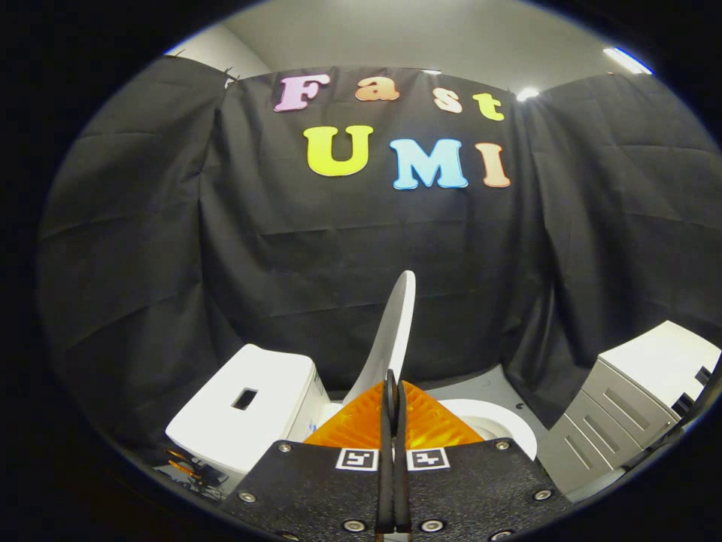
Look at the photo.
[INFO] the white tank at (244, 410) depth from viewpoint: 29.7 cm.
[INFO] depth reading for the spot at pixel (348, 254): 109.6 cm.
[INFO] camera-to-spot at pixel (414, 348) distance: 110.6 cm.
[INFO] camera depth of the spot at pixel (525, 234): 111.7 cm.
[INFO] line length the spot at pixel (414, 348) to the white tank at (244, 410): 94.2 cm.
